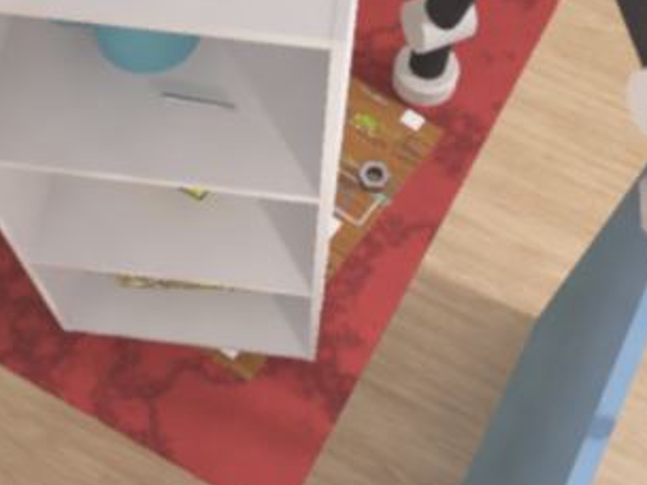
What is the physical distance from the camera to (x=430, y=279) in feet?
6.747

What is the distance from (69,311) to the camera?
96.3 centimetres

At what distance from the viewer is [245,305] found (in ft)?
3.259

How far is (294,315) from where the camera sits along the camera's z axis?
0.990 metres

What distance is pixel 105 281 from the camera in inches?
39.30

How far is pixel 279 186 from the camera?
25.57 inches

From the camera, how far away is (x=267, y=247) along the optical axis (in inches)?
32.52

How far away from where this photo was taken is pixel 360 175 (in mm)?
1057

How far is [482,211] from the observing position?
7.004 feet

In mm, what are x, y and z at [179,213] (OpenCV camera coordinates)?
(-132, -26, 837)

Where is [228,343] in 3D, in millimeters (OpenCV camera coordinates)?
(-101, 108, 974)

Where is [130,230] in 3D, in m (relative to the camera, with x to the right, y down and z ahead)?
(-0.175, -0.011, 0.828)
